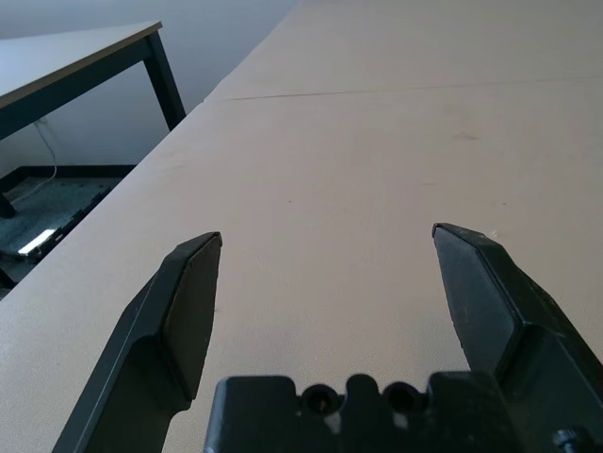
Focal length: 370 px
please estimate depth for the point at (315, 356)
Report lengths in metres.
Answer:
~0.174 metres
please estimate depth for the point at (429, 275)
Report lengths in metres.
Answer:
~0.203 metres
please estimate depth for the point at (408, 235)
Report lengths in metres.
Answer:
~0.231 metres
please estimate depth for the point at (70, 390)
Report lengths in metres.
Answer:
~0.178 metres
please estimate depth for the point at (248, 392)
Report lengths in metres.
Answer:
~0.065 metres
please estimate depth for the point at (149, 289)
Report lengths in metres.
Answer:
~0.092 metres
